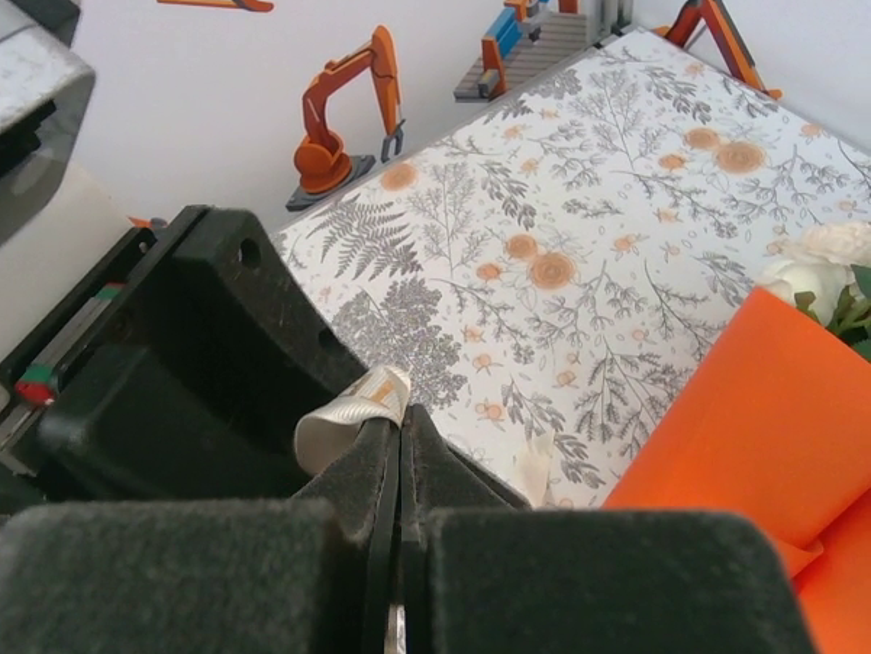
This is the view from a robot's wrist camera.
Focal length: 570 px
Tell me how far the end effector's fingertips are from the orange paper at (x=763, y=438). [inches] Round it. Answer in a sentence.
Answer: The distance separating the orange paper from the fingertips is 9 inches.
